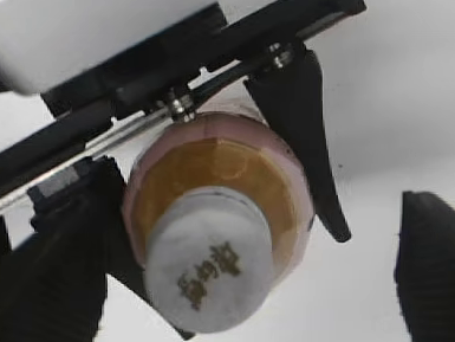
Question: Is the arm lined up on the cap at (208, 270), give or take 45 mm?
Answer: yes

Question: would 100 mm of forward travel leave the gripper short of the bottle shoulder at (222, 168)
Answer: no

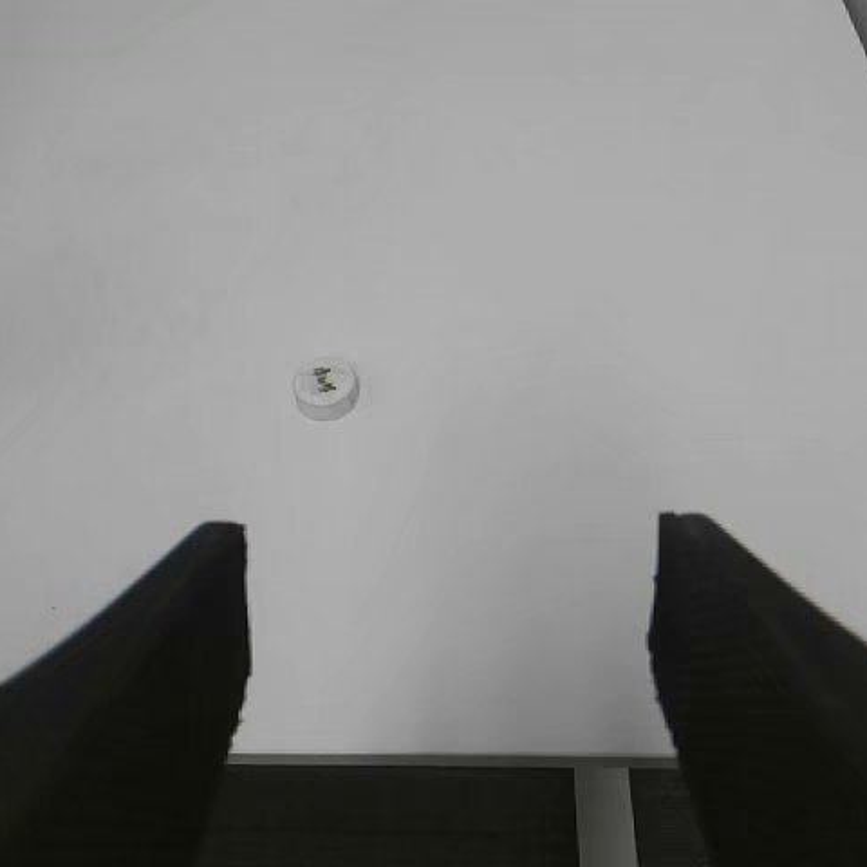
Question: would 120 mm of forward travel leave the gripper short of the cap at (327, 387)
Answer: yes

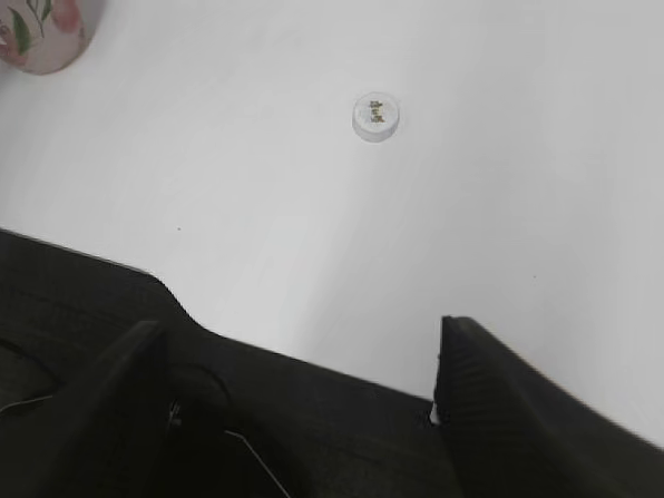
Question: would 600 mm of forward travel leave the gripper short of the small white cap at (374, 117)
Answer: no

